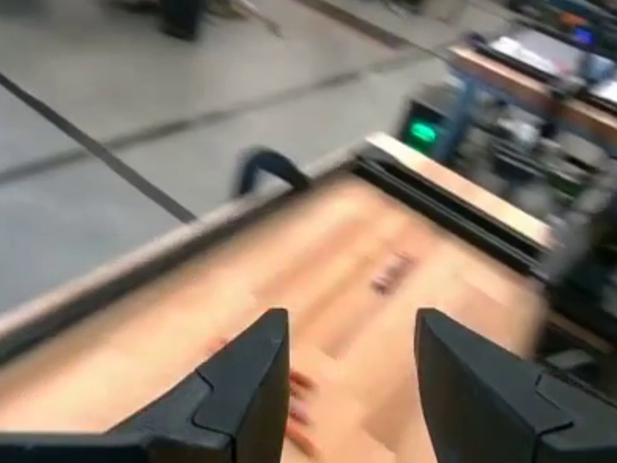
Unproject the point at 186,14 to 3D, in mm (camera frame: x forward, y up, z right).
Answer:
(3463, 1453, -819)

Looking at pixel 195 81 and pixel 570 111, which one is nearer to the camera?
pixel 570 111

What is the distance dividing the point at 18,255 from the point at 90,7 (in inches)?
99.03

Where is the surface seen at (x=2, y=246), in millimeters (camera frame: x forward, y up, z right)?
(1649, -49, -993)

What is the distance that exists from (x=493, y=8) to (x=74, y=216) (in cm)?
613.2

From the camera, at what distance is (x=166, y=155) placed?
7.720 ft

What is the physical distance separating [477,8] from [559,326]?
6.617 metres

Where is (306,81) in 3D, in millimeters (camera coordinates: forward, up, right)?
(3544, 1033, -16)

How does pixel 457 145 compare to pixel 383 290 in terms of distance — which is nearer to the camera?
pixel 383 290

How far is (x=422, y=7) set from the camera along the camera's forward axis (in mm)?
5920

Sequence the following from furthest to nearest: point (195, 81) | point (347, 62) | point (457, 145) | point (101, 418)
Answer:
1. point (347, 62)
2. point (195, 81)
3. point (457, 145)
4. point (101, 418)

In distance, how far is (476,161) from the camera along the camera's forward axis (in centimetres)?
267.3

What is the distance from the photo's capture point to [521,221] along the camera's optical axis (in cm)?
81.7

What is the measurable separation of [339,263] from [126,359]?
0.896ft

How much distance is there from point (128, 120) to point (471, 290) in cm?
224.0

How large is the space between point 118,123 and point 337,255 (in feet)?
6.982

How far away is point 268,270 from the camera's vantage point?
569 millimetres

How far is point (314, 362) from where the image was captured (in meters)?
0.483

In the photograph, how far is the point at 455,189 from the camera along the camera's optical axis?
84.2cm

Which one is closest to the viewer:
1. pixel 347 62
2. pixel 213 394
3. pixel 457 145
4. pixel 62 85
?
pixel 213 394

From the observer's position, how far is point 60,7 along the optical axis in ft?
11.053

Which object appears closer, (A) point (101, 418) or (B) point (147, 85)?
(A) point (101, 418)

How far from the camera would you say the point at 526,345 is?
0.586 m
